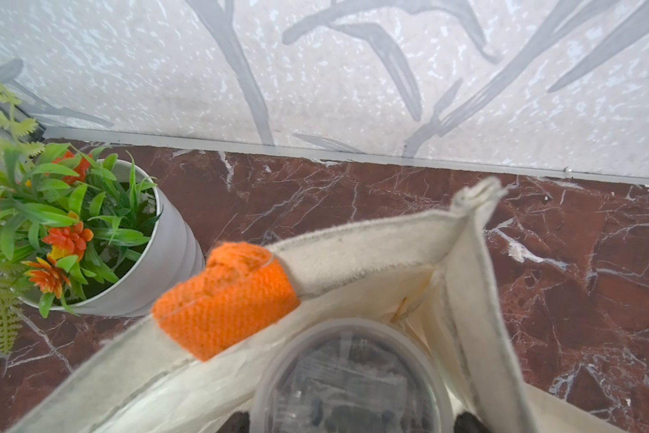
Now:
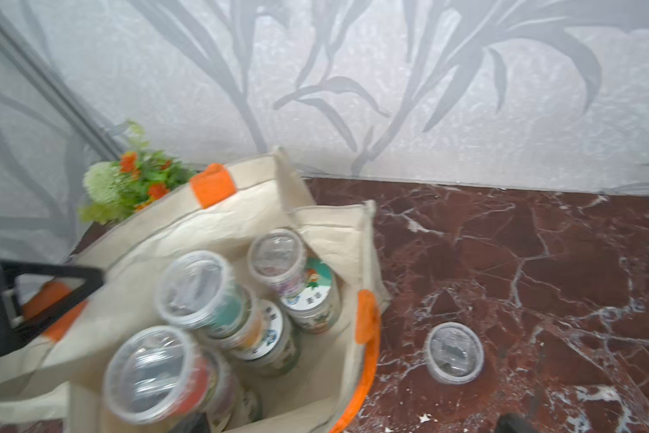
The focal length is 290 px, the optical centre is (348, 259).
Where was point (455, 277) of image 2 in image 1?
[596, 345]
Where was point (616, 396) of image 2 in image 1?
out of view
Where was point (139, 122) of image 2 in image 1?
[39, 62]
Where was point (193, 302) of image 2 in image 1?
out of view
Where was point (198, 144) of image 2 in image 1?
[150, 102]
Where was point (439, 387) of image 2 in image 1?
out of view
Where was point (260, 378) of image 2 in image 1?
out of view
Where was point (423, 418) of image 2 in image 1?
out of view
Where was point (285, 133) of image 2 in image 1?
[302, 88]
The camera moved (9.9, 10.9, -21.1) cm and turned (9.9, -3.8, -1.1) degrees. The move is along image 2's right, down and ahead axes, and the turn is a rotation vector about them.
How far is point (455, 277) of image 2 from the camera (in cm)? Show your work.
Same point in image 1: (596, 345)
Lens distortion: small
Corrected for the turn = (596, 345) rotated by (-9.9, 3.8, 1.1) degrees = (650, 417)
Disparity in x = 650 - 455 = 195 px
Pixels from centre = 650 - 348 = 302 px
Depth = (focal length * move right - pixels from centre * move ahead) / disparity = (290 * 9.9 - 302 * (-21.1)) / 195 = (2871 - (-6372.2)) / 195 = 9243.2 / 195 = 47.4 cm
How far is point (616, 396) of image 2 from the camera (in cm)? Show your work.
Same point in image 1: out of view, so can't triangulate
Depth by eye ~ 37.3 cm
